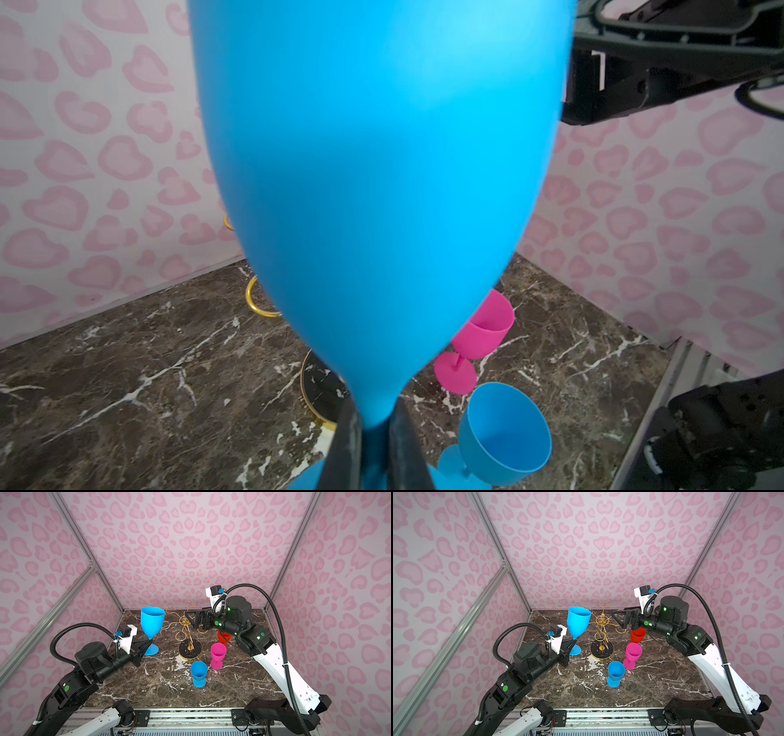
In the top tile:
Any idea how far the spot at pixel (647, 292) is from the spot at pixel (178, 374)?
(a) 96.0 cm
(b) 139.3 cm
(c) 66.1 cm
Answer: (a) 96.0 cm
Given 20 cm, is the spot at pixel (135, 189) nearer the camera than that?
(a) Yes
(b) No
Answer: (b) No
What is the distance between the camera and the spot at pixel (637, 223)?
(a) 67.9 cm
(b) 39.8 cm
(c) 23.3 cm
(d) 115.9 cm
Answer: (a) 67.9 cm
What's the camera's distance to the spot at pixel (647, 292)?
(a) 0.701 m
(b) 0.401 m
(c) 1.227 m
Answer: (a) 0.701 m
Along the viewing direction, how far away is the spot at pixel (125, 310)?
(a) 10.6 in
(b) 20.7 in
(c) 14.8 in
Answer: (b) 20.7 in
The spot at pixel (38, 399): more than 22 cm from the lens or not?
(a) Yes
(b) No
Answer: (a) Yes
